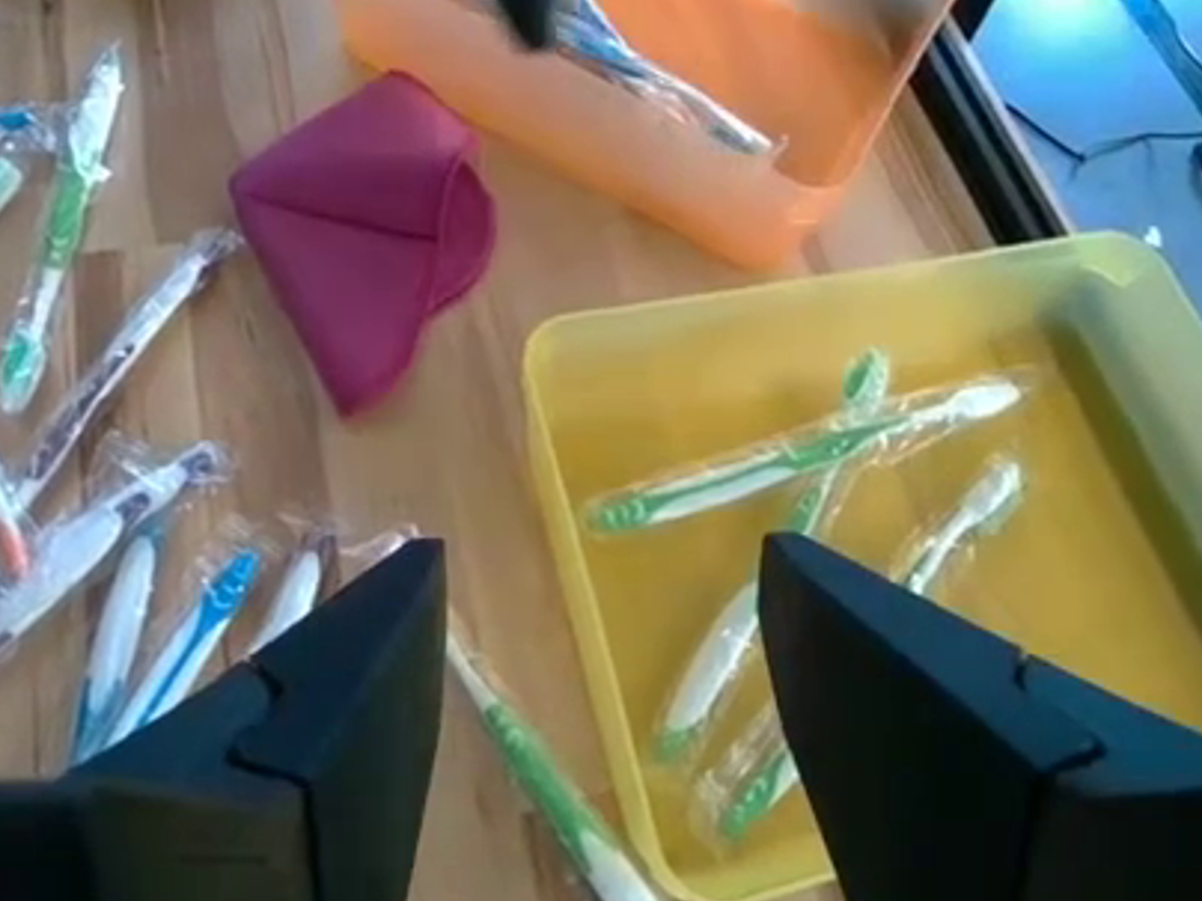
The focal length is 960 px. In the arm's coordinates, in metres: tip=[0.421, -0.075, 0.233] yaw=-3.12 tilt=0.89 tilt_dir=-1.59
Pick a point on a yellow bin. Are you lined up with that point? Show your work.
Yellow bin: pixel (1167, 572)
Spot straight below the gripper: (520, 822)
Gap right in the image ≈ 0.250 m
Gap up in the image ≈ 0.093 m
Image right, in the arm's axes = (cos(yaw), sin(yaw)) = (cos(-3.12), sin(-3.12)) = (-1.000, -0.022)
Image up, in the arm's axes = (-sin(yaw), cos(yaw)) = (0.022, -1.000)
Move = gap right × image right + gap up × image up = 0.250 × (-1.000, -0.022) + 0.093 × (0.022, -1.000) = (-0.248, -0.099) m
Target = tip + move = (0.421, -0.075) + (-0.248, -0.099) = (0.173, -0.174) m
Length of the move = √((-0.248)² + (-0.099)²) = 0.267 m
Lined up (within 0.02 m)? 0.267 ≥ 0.02, so no
